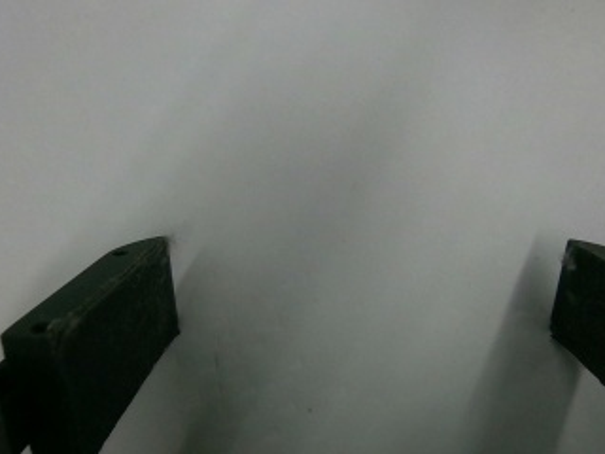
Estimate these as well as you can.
How far back from the lens is the point at [142, 118]?
a: 22 centimetres b: 11 centimetres c: 78 centimetres d: 41 centimetres
Answer: b
Which lies at the greater depth: the point at [367, 311] or the point at [121, 333]?
a: the point at [367, 311] b: the point at [121, 333]
Answer: a
Tell me how far into the scene the point at [392, 256] sits, measured from the camera.
a: 6 centimetres b: 10 centimetres
Answer: b
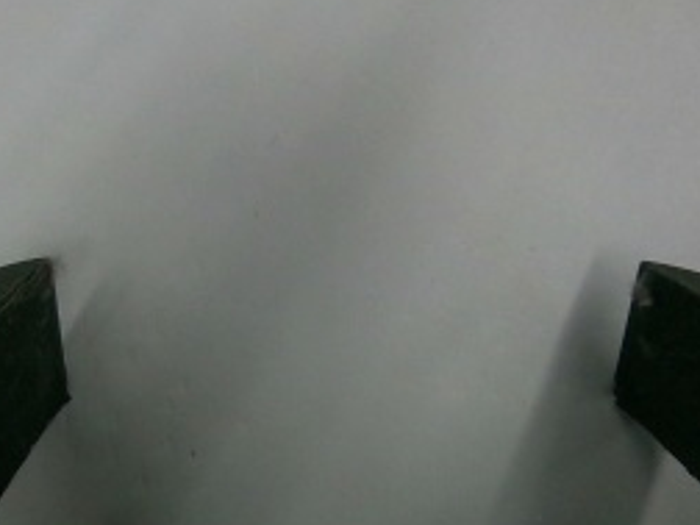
How far back from the lens is the point at [456, 268]?
a: 7 centimetres b: 11 centimetres
Answer: b
Tell me how far into the scene the point at [548, 312] sits, measured from the camera.
a: 2 centimetres b: 6 centimetres c: 11 centimetres d: 3 centimetres
Answer: c
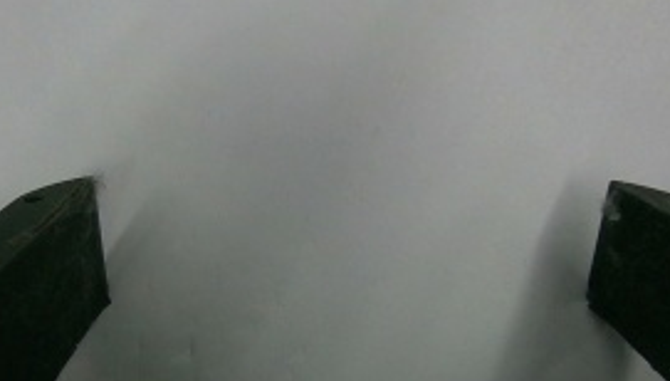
How far back from the lens is the point at [137, 362]?
a: 9 centimetres b: 19 centimetres c: 13 centimetres
Answer: a
Tell me how far into the scene the point at [404, 164] sits, measured from the camera.
a: 2 centimetres b: 11 centimetres c: 6 centimetres d: 3 centimetres
Answer: b
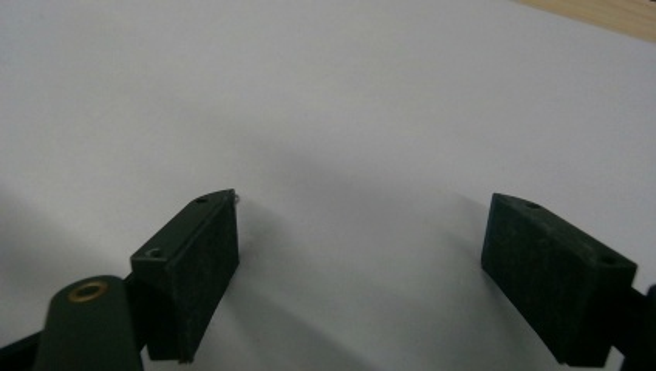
How far back from the lens is the point at [464, 31]?
a: 16 centimetres b: 7 centimetres c: 11 centimetres
Answer: a
Tell me how far into the scene the point at [615, 79] sits, measured from the camera.
a: 15 centimetres b: 24 centimetres
Answer: a
